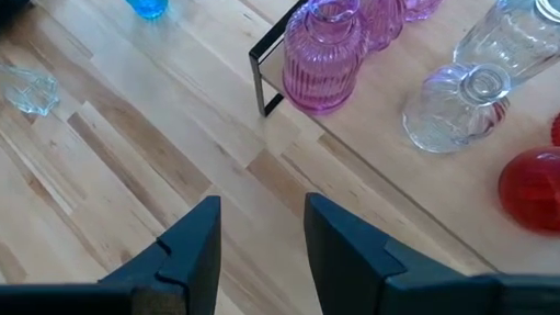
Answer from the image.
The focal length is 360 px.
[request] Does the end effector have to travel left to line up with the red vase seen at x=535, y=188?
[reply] no
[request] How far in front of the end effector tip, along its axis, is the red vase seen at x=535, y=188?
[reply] about 132 millimeters
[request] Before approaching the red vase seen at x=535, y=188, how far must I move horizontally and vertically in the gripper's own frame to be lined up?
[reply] 210 millimeters to the right, 60 millimeters down
